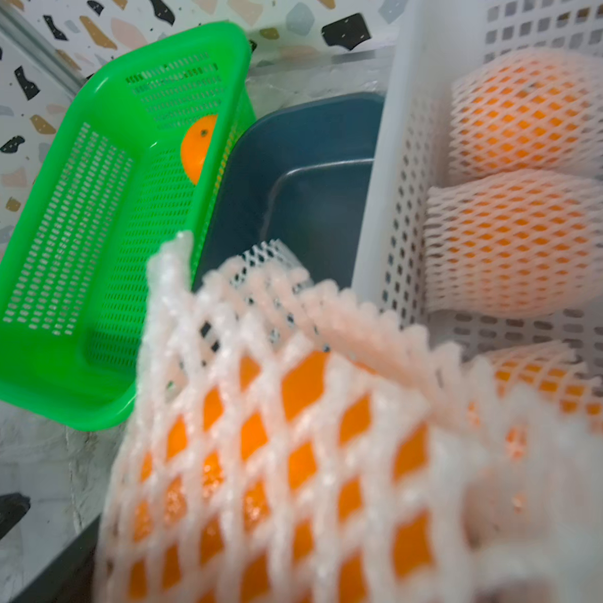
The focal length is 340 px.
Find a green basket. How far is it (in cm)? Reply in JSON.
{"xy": [116, 196], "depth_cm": 45.7}
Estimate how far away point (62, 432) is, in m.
0.396
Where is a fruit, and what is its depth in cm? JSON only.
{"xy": [197, 139], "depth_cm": 35.0}
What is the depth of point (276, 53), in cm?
45.6
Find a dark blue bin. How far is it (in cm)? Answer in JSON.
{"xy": [299, 164], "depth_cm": 35.0}
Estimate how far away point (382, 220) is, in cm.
19.0
